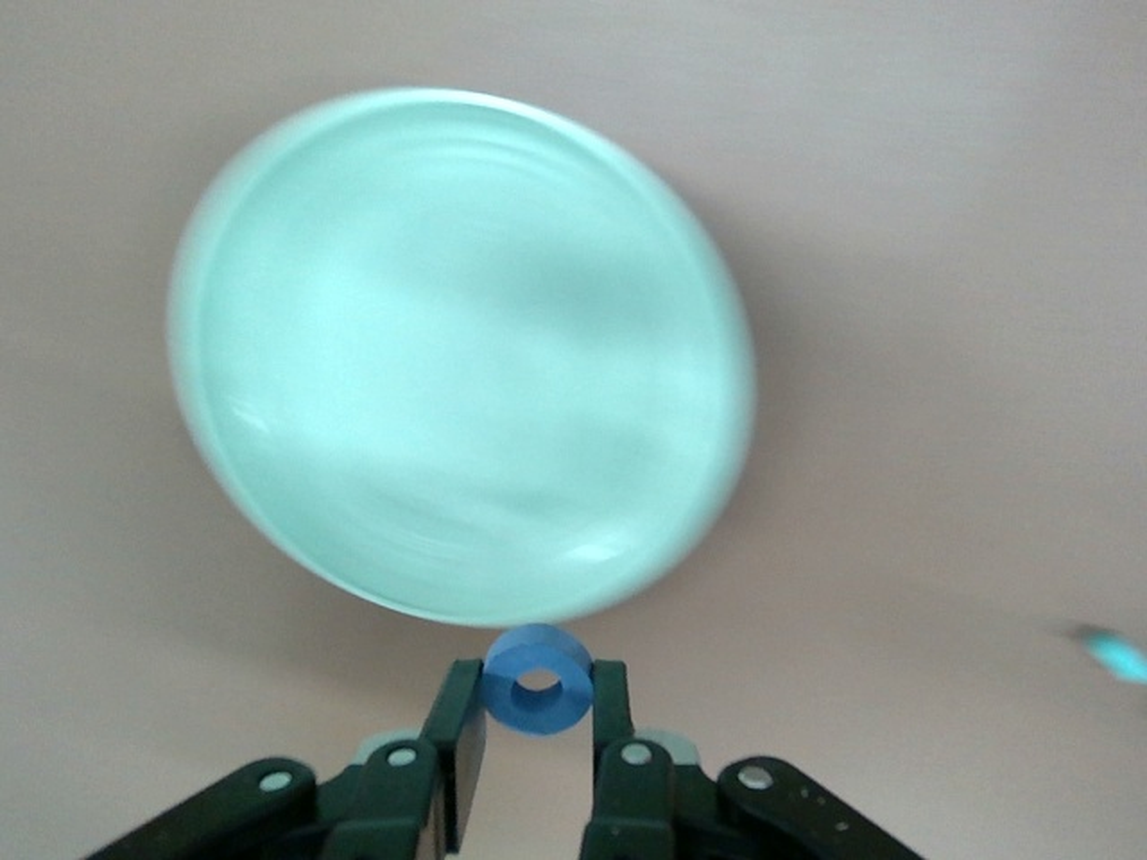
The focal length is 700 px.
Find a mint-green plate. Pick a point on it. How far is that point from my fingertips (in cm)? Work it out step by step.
Where the fingertips would meet: at (535, 700), depth ≈ 16.4 cm
Mint-green plate: at (463, 353), depth ≈ 26.2 cm
Ahead = object depth - fingertip depth = 26.2 - 16.4 = 9.8 cm
Right of the fingertips ≈ -3.3 cm
Down from the fingertips ≈ -9.4 cm
Total distance = √(ahead² + right² + down²) = √(9.8² + (-3.3)² + (-9.4)²) = 14.0 cm
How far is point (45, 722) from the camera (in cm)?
36.7
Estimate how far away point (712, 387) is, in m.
0.24
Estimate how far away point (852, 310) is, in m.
0.25
